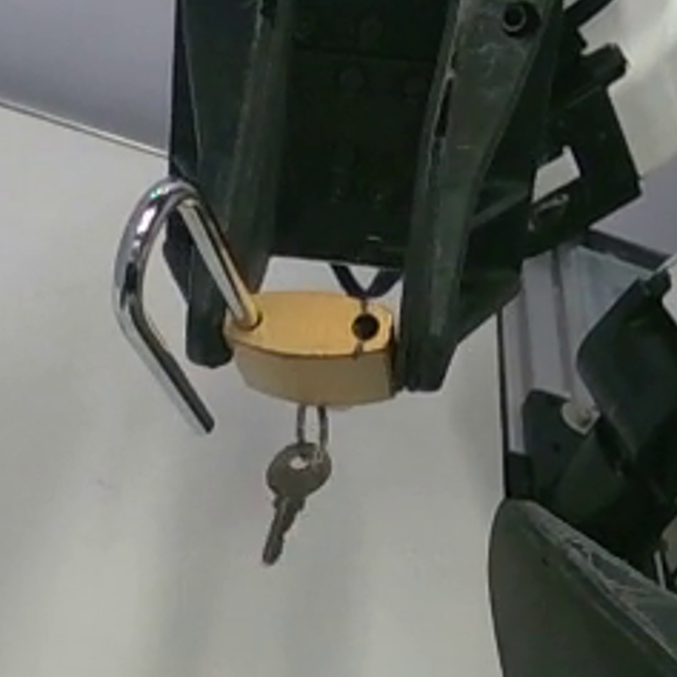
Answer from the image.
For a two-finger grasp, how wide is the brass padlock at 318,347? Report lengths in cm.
2.8

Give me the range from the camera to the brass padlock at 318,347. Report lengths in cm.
19.5

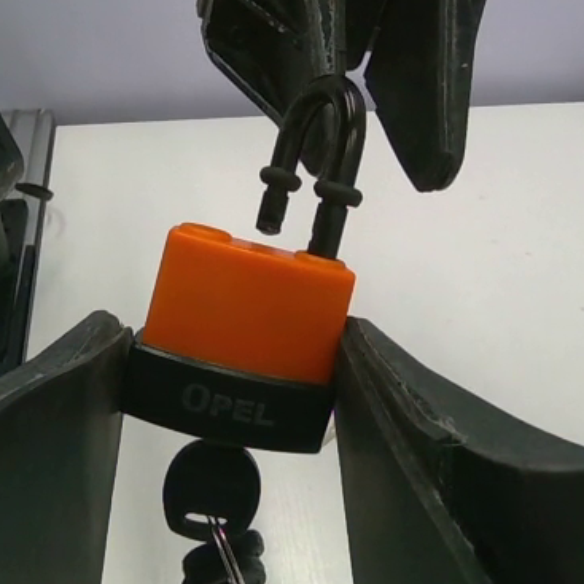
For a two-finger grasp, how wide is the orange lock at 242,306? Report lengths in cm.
2.7

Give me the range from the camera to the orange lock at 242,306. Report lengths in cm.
13.0

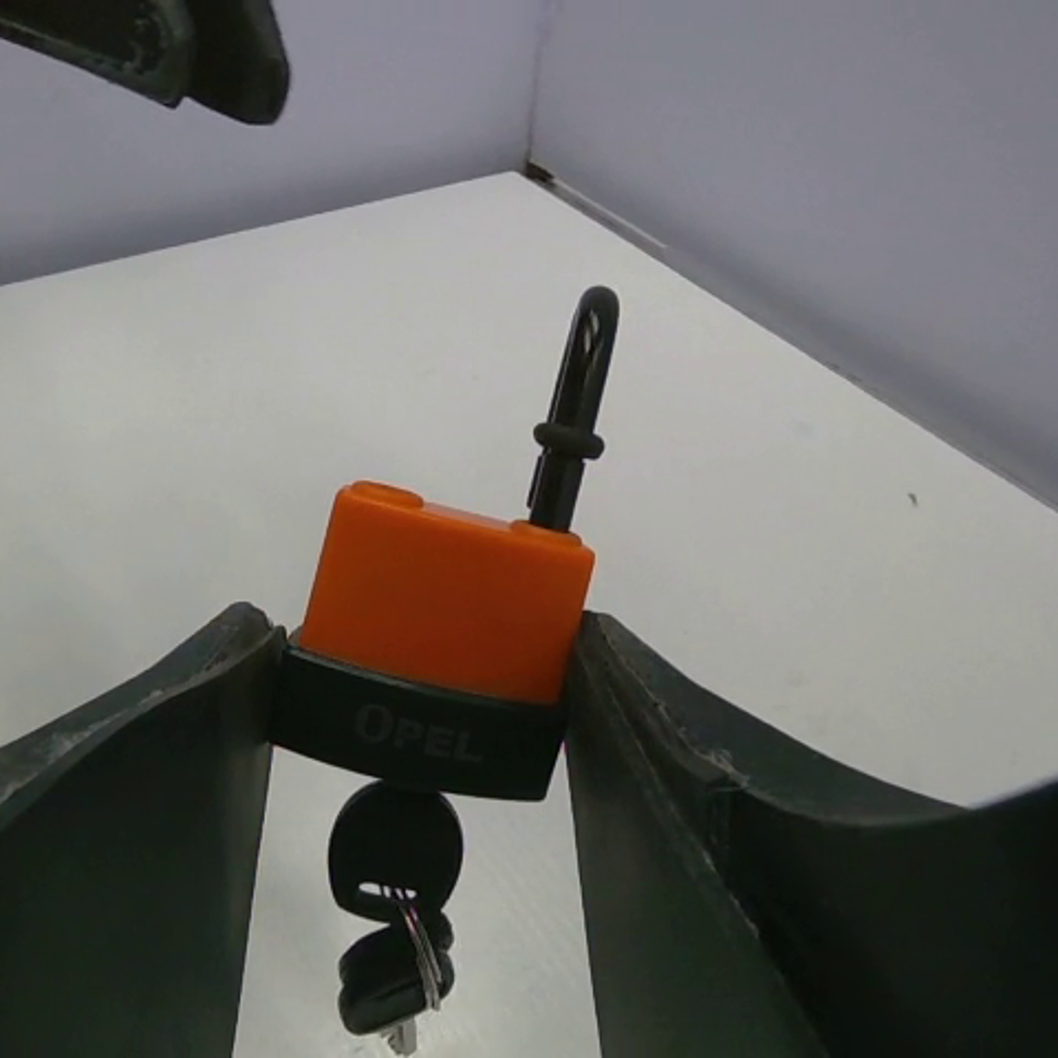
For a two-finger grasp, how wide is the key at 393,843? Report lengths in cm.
2.1

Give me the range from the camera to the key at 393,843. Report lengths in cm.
13.6

